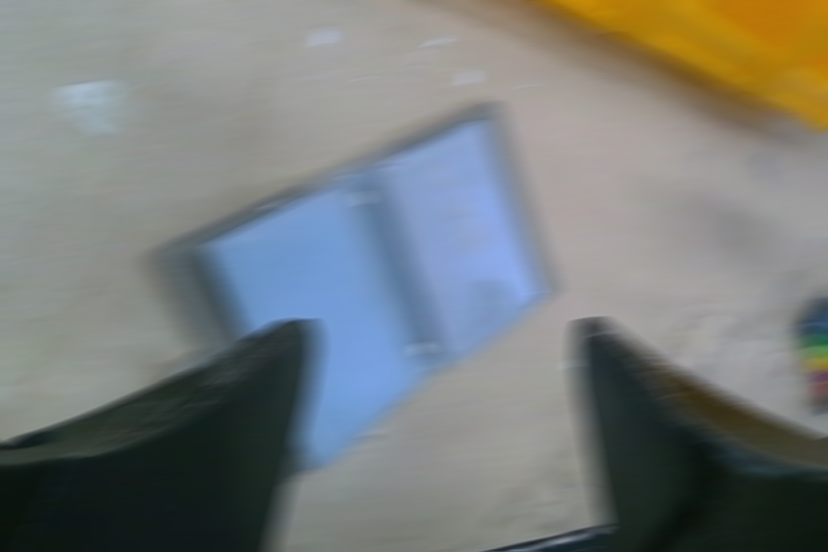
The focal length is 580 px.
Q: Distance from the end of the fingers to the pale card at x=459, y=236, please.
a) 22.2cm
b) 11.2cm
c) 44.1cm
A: b
